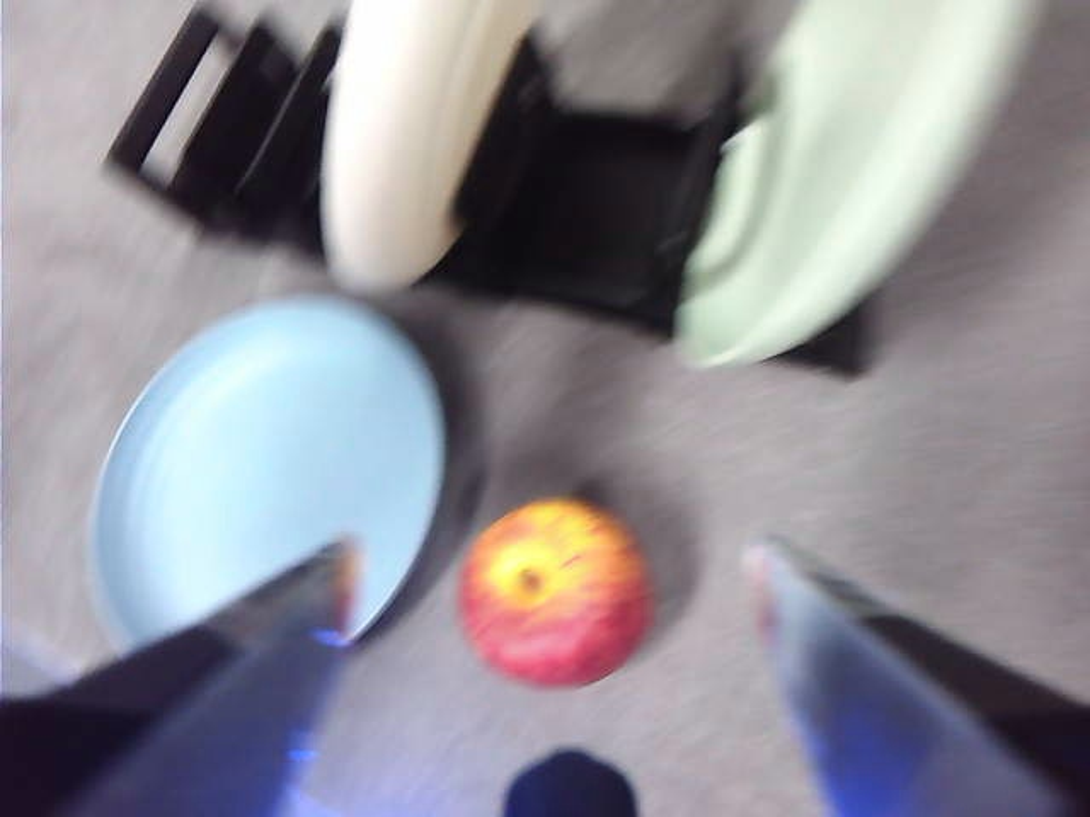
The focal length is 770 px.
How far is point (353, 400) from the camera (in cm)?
40.3
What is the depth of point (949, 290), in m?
0.331
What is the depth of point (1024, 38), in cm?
36.2
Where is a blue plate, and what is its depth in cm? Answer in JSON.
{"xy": [264, 450], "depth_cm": 41.0}
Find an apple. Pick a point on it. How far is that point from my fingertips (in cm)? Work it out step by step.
Where the fingertips would meet: at (557, 554), depth ≈ 13.4 cm
Apple: at (554, 589), depth ≈ 27.7 cm
Forward = object depth − fingertip depth = 27.7 − 13.4 = 14.3 cm
Right of the fingertips ≈ -0.1 cm
Down from the fingertips ≈ 4.1 cm
Total distance = √(forward² + right² + down²) = √(14.3² + (-0.1)² + 4.1²) = 14.9 cm
